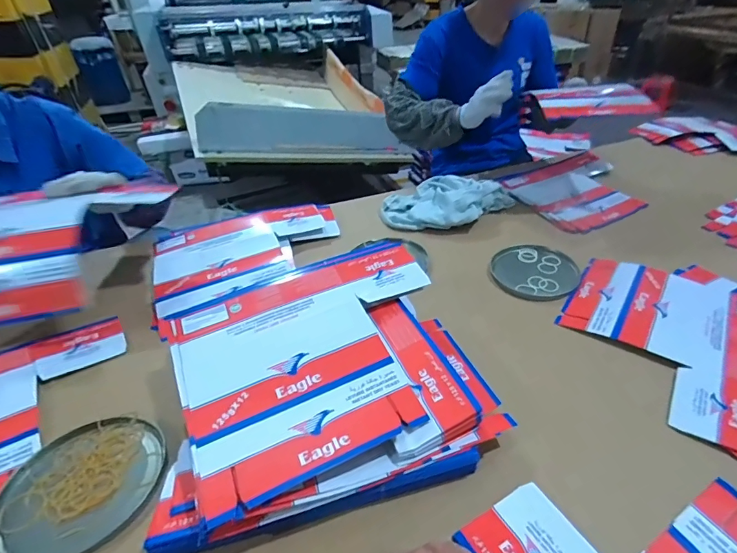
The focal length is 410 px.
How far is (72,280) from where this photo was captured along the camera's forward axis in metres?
0.707

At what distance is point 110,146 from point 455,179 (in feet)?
2.589

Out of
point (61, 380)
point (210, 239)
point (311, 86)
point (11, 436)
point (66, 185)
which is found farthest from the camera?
point (311, 86)

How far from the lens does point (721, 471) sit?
533 mm

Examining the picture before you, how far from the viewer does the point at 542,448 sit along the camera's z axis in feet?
2.332

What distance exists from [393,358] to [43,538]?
408mm

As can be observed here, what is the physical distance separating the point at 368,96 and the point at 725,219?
1808 millimetres

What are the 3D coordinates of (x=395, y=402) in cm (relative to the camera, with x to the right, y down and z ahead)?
(3.3, 14.6, 47.7)

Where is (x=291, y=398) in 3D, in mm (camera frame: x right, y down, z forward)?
(-88, 144, 497)

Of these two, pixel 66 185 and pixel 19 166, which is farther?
pixel 19 166

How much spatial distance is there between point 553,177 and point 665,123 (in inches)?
24.89

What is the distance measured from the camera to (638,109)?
2.612 feet

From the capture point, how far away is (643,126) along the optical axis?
4.418 ft

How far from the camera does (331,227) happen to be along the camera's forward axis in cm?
93.8

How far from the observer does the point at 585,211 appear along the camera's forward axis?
0.958 meters

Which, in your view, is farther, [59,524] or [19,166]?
[19,166]

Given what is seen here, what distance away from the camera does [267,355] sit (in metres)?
0.535

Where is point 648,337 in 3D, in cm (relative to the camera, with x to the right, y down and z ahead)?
(43.3, 9.4, 59.3)

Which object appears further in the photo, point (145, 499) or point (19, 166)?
point (19, 166)

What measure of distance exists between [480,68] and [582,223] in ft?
1.902

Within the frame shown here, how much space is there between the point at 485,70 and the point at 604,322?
85.4 centimetres

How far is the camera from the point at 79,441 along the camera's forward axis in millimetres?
559

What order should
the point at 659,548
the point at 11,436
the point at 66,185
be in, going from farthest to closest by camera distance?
the point at 66,185 → the point at 11,436 → the point at 659,548
